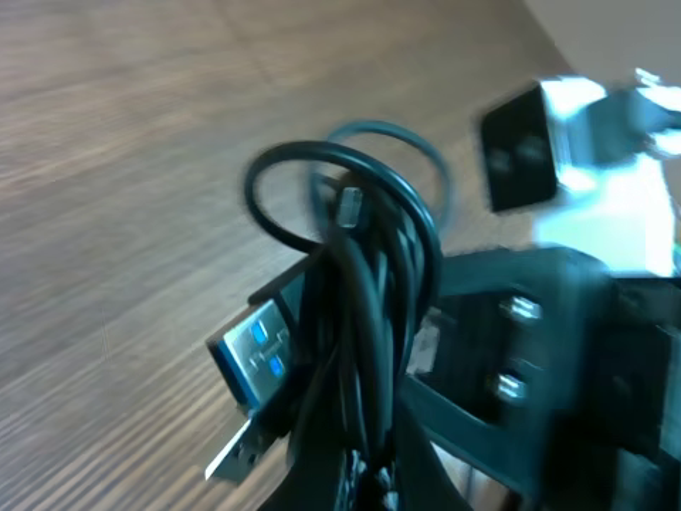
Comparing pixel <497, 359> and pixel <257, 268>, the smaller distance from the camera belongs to pixel <497, 359>.
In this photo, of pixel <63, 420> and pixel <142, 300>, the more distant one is pixel <142, 300>.
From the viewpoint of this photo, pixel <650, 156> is 14.1 centimetres away.
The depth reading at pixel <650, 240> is 13.8 centimetres.
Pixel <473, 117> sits 47.7 centimetres from the camera.
